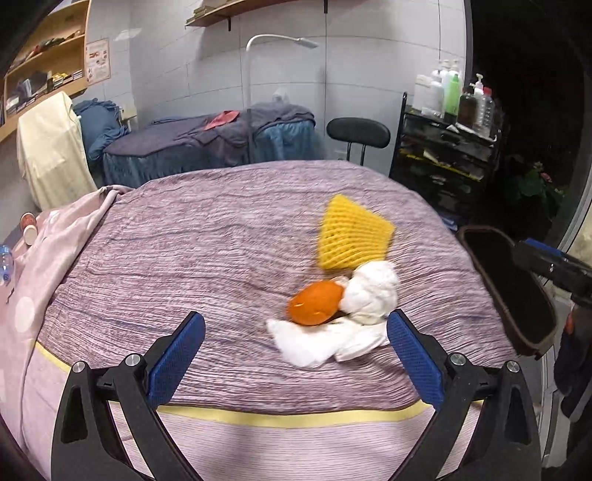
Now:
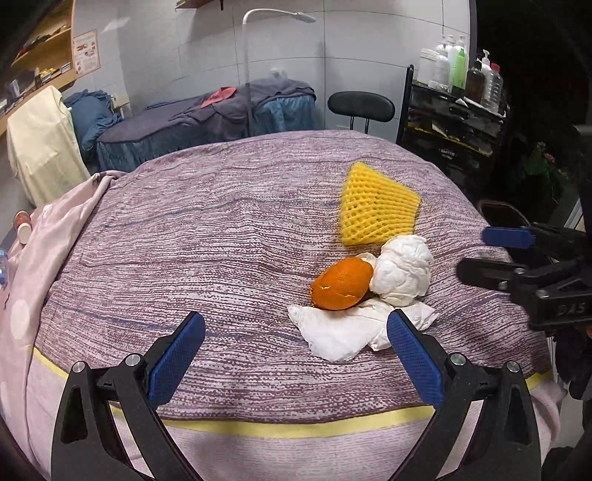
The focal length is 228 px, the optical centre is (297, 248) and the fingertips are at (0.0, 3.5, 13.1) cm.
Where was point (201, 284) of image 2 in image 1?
[195, 297]
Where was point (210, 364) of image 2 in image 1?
[197, 361]
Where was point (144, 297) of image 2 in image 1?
[145, 305]
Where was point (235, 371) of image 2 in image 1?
[217, 368]
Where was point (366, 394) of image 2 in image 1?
[323, 395]
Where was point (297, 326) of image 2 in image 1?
[273, 336]
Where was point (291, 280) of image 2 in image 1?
[272, 298]
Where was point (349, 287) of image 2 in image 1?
[320, 305]
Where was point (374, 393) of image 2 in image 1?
[331, 395]
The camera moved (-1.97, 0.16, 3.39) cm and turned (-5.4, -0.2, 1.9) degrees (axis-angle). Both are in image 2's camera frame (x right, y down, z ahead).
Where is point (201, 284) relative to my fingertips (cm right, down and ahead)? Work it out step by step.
In image 1: (195, 297)
Lens distortion: small
Without the rotation = (195, 297) rotated by (5.4, 0.2, -1.9) degrees = (199, 278)
Shift in y = 278 - 284 = -6 px, too small to triangulate
Estimated depth ≈ 18.9 cm
Right of the camera ≈ -8.5 cm
Down from the camera ≈ 3.2 cm
Offset = (right, down, depth) - fingertips = (-8.5, 3.2, 18.9) - (0.0, 3.5, 13.1) = (-8.5, -0.3, 5.8) cm
If I closed now, would that point be between the fingertips? no
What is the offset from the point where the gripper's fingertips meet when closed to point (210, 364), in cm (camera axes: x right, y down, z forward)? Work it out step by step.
In image 1: (197, 361)
Lens distortion: too large to triangulate
Estimated depth ≈ 13.8 cm
Right of the camera ≈ -6.1 cm
Down from the camera ≈ 8.2 cm
Offset = (right, down, depth) - fingertips = (-6.1, 8.2, 13.8) - (0.0, 3.5, 13.1) = (-6.1, 4.7, 0.7) cm
If I closed now, would that point be between the fingertips? no
